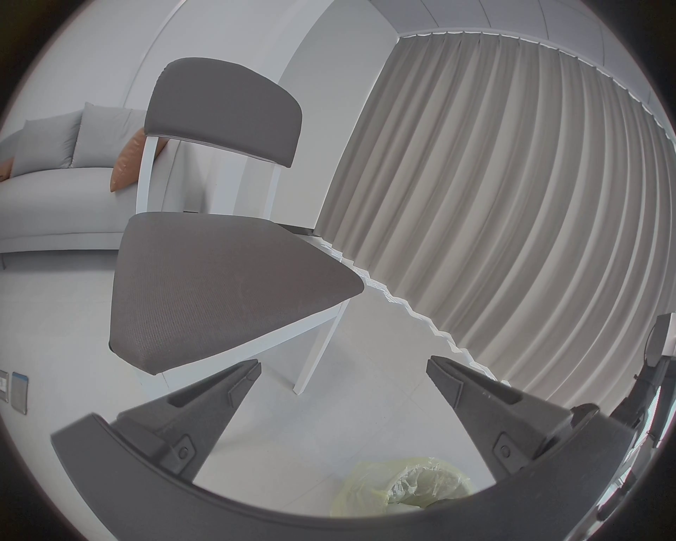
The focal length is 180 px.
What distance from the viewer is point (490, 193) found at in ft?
3.205

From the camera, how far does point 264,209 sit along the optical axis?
55.7cm

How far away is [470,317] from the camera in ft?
3.541

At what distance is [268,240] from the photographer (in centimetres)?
36.0

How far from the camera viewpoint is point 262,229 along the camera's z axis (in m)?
0.405

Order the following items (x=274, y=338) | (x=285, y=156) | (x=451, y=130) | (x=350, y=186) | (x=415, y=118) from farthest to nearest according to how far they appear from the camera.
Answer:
1. (x=350, y=186)
2. (x=415, y=118)
3. (x=451, y=130)
4. (x=285, y=156)
5. (x=274, y=338)

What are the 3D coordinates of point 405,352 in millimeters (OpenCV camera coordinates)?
(353, 446, 908)

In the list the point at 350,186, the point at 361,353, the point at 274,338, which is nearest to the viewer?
the point at 274,338

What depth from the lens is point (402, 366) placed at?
0.804 meters

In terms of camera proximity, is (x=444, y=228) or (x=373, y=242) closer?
(x=444, y=228)

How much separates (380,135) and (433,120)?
528 mm

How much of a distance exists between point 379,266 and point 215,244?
142.2 centimetres

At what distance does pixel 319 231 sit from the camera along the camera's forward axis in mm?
2131

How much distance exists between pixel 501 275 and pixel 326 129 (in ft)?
6.433

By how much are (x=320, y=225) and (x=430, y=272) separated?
1.338 m

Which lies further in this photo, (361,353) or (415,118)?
(415,118)

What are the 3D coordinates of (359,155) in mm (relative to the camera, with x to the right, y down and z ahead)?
(201, -1197, 1711)

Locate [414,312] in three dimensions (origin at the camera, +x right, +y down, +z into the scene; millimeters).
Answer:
(583, 334, 1354)

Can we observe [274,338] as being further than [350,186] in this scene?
No

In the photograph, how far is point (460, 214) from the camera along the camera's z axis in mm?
1125

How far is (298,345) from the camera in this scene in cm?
71.0

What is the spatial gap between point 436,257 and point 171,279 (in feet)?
4.712

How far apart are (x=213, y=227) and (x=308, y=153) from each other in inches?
65.89
